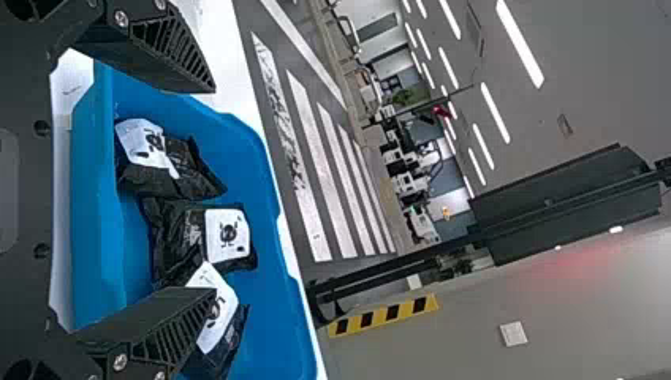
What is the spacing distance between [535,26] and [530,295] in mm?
3106

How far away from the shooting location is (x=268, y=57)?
3490 millimetres

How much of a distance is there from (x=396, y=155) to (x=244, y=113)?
9141 mm

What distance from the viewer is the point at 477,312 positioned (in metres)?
2.17

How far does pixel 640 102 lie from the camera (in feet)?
8.64

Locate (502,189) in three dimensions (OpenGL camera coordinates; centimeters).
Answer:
(77.6, -0.4, -164.5)

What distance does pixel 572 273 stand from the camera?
202.9cm

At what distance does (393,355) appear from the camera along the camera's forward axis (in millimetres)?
2286

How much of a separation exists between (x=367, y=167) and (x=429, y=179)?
324.0cm

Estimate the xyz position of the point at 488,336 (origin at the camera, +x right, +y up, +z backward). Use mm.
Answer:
(918, -923, -2126)

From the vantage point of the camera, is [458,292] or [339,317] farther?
[339,317]

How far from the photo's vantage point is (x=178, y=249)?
12.88 inches

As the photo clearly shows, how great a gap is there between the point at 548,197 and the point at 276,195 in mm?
1463

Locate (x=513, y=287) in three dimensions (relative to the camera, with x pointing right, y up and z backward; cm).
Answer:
(107.1, -61.4, -211.9)

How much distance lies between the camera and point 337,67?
7.22 m

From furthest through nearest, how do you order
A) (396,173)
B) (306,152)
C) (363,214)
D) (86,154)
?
(396,173) → (363,214) → (306,152) → (86,154)

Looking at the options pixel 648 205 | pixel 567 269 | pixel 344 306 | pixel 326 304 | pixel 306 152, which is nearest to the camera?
pixel 648 205

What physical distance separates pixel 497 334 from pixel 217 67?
221.9 cm

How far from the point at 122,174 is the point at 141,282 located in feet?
0.34

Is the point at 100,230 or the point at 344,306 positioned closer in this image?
the point at 100,230

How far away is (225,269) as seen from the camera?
39.1 cm

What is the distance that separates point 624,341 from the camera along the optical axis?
1913 mm

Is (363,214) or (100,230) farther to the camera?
(363,214)
